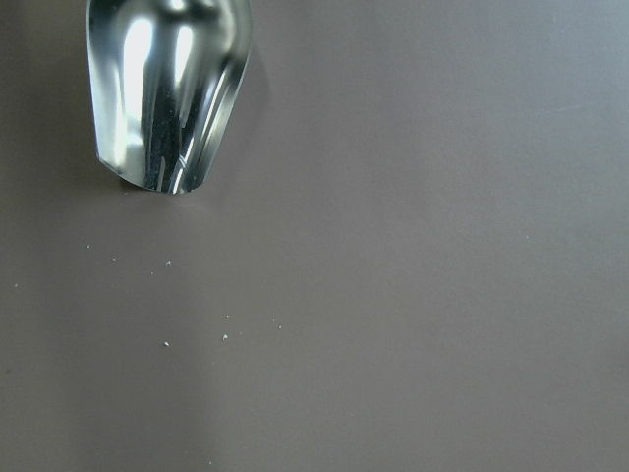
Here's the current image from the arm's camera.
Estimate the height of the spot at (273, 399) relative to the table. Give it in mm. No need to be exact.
About 0 mm
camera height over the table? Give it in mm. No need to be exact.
About 311 mm
